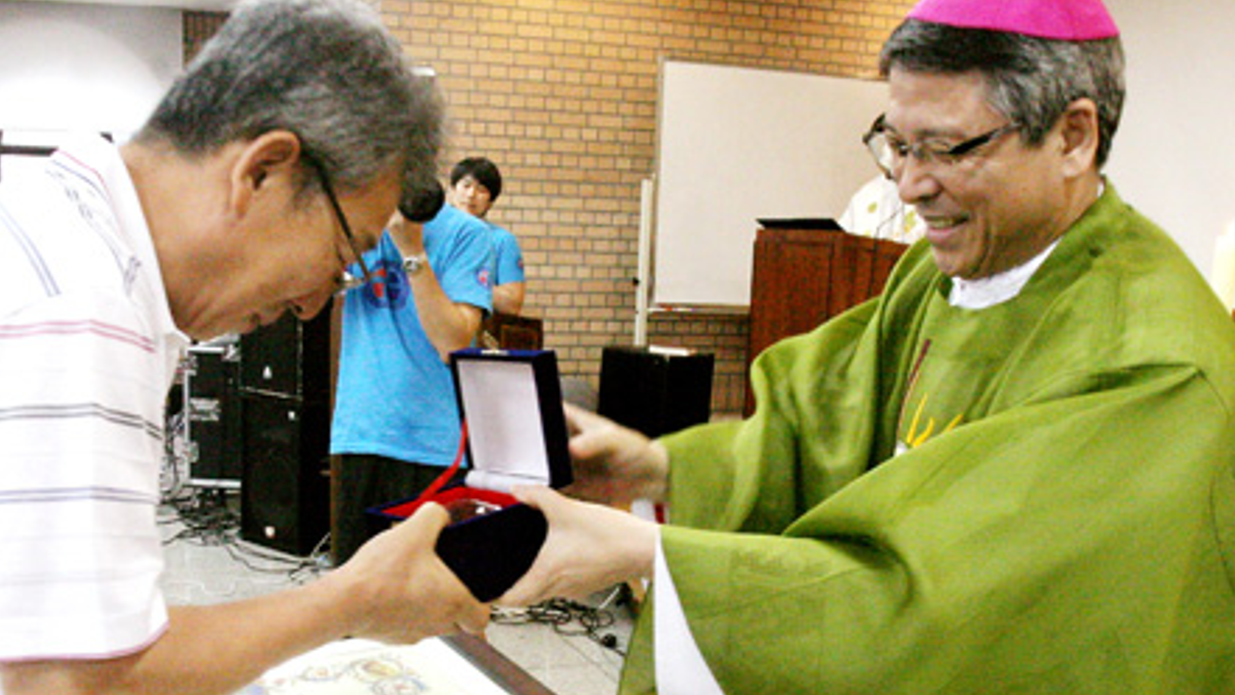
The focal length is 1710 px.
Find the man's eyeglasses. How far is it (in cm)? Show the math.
Position in the image: (922, 149)
Edge pixels: (869, 149), (1015, 127)
Size in pixels = sqrt((1015 - 869)^2 + (149 - 127)^2) = 148 px
Real size ≈ 11.7 cm
Depth = focal length * real size / size in pixels = 1710 * 11.7 / 148 = 135.2 cm
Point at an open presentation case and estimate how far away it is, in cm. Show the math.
Position in the image: (497, 466)
Edge pixels: (471, 592), (522, 351)
Size in pixels = sqrt((522 - 471)^2 + (592 - 351)^2) = 246 px
Real size ≈ 19.9 cm
Depth = focal length * real size / size in pixels = 1710 * 19.9 / 246 = 138.3 cm
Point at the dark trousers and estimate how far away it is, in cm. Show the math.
Position in the image: (368, 494)
Edge pixels: (334, 528), (410, 463)
Size in pixels = sqrt((410 - 334)^2 + (528 - 463)^2) = 100 px
Real size ≈ 14.7 cm
Depth = focal length * real size / size in pixels = 1710 * 14.7 / 100 = 251.4 cm
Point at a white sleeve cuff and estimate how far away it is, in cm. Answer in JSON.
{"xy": [681, 657], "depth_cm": 121.6}
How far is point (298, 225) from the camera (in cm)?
109.8
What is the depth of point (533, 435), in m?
1.403
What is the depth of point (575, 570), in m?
1.250
